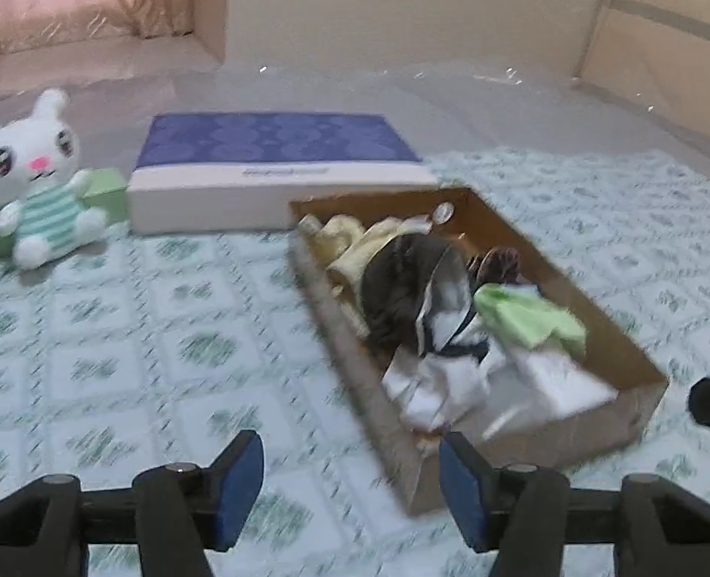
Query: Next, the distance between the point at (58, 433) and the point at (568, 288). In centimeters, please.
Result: Best guess: 44.3 cm.
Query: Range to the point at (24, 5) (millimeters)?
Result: The point at (24, 5) sits about 1575 mm away.
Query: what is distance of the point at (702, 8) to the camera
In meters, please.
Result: That's 1.287 m.
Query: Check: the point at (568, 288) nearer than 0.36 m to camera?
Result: nope
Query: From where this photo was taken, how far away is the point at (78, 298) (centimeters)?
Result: The depth is 49.9 cm.
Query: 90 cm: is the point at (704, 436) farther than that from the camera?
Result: nope
